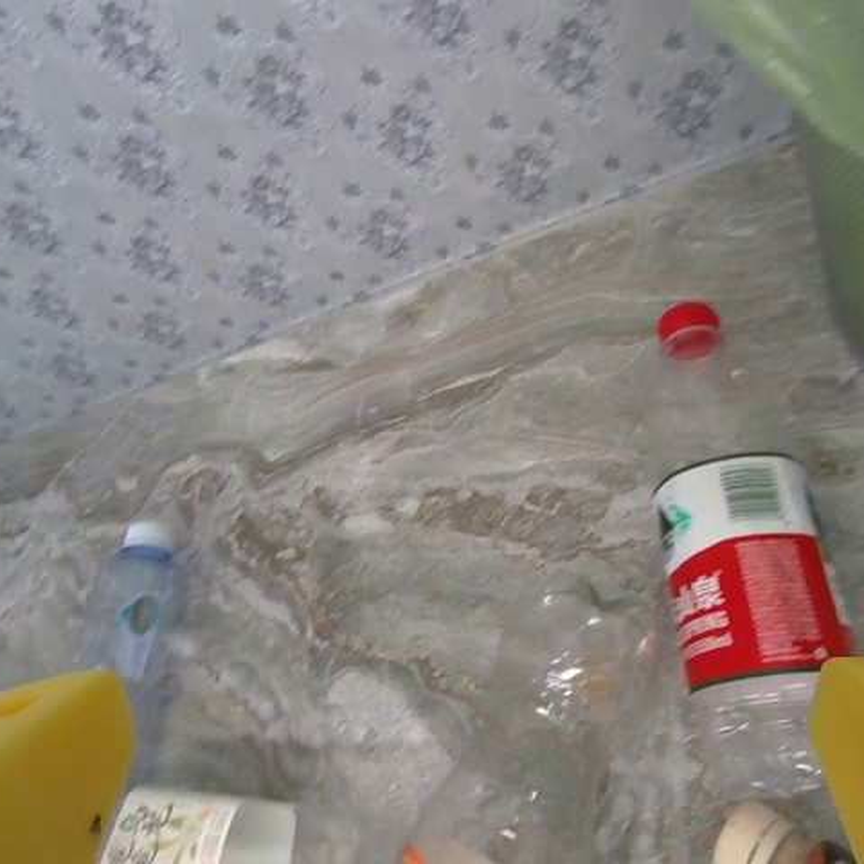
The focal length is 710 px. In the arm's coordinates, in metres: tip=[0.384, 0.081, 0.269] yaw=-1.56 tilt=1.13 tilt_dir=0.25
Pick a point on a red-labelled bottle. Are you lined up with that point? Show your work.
Red-labelled bottle: at (749, 567)
Spot straight below the gripper: (746, 844)
Error right in the image ≈ 0.028 m
Error up in the image ≈ 0.089 m
Image right, in the arm's axes = (cos(yaw), sin(yaw)) = (cos(-1.56), sin(-1.56)) = (0.011, -1.000)
Image up, in the arm's axes = (-sin(yaw), cos(yaw)) = (1.000, 0.011)
Move = error right × image right + error up × image up = 0.028 × (0.011, -1.000) + 0.089 × (1.000, 0.011) = (0.089, -0.027) m
Target = tip + move = (0.384, 0.081) + (0.089, -0.027) = (0.473, 0.054) m
Length of the move = √(0.089² + (-0.027)²) = 0.093 m
Lined up (within 0.02 m)? 0.093 ≥ 0.02, so no
